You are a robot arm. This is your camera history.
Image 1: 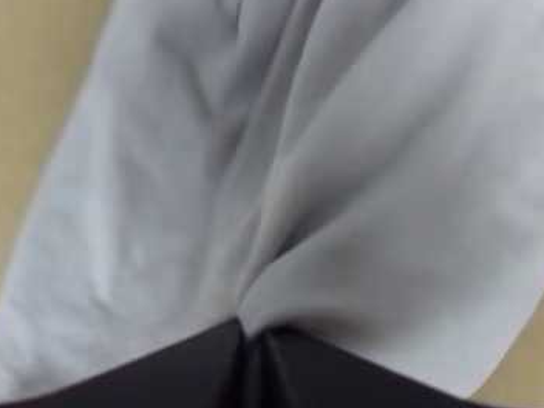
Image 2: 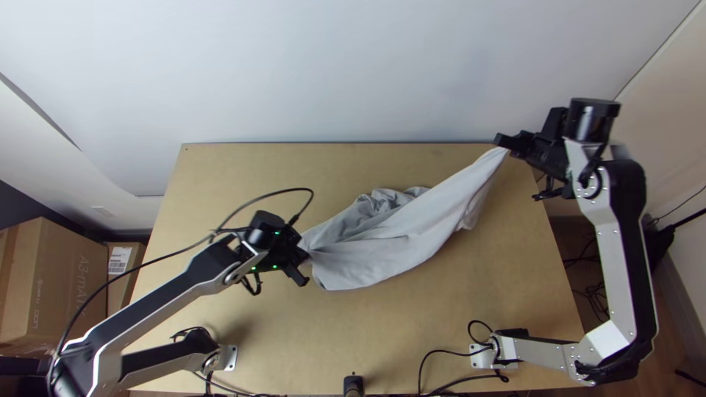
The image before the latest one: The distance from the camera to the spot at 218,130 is 0.26 m.
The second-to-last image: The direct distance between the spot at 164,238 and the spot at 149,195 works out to 0.02 m.
